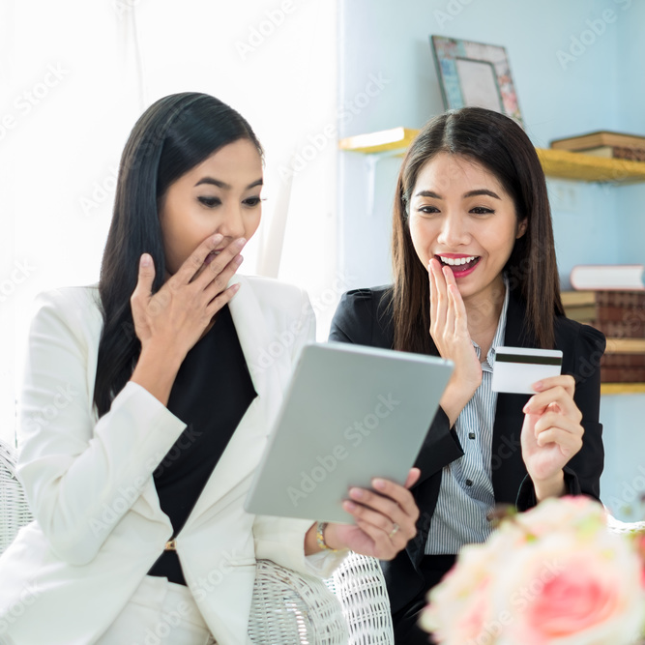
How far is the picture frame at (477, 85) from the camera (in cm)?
295.9
